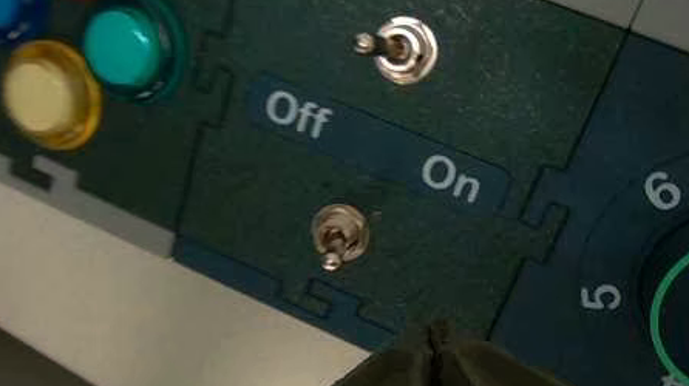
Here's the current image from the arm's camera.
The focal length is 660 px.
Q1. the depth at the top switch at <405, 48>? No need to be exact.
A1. Approx. 169 mm

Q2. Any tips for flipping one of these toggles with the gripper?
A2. Push gently sideways on the lever tip with closed fingers until it snaps over.

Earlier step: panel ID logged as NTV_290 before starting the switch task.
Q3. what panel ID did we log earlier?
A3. NTV_290

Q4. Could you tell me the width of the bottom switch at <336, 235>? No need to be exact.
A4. Approx. 17 mm

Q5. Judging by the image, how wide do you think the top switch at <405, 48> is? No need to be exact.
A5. Approx. 16 mm

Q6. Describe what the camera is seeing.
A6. A tilted close-up of a dark panel with puzzle-like joints, holding metal toggle switches, colored buttons and part of a numbered dial.

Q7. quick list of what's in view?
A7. toggle switches, colored buttons, Off/On label, part of a numbered dial, gripper tip

